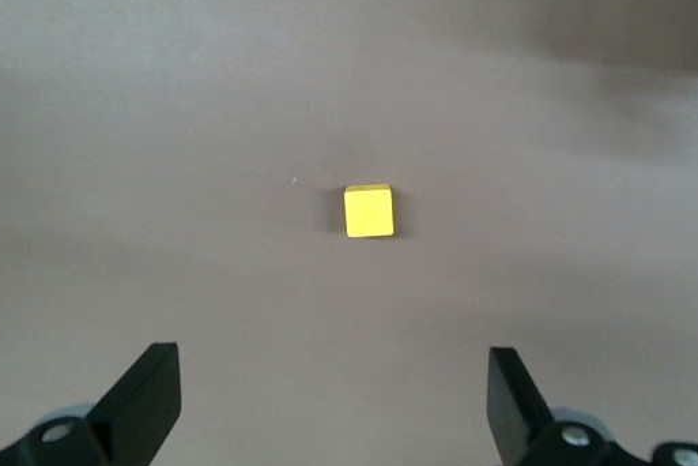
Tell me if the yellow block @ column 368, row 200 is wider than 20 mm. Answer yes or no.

Yes.

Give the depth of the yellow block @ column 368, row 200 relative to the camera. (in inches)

22.0 in.

